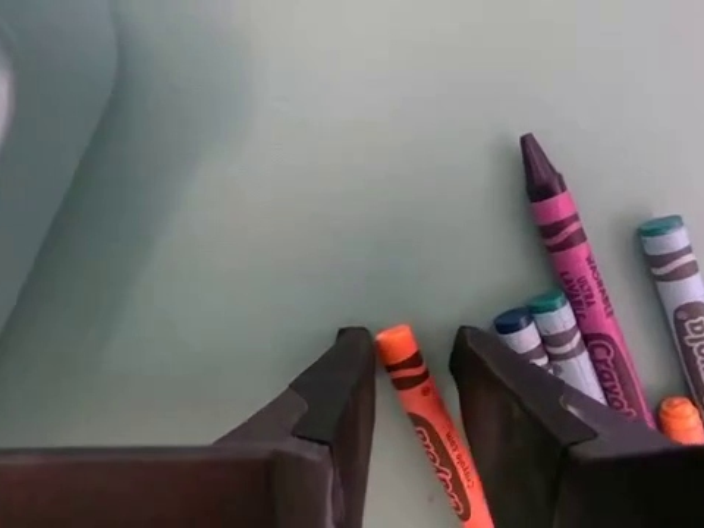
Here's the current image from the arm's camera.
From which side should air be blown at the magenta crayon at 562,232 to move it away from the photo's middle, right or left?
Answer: left
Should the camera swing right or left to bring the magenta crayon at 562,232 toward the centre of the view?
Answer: right
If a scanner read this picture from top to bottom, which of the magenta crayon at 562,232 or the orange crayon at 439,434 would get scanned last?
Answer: the orange crayon
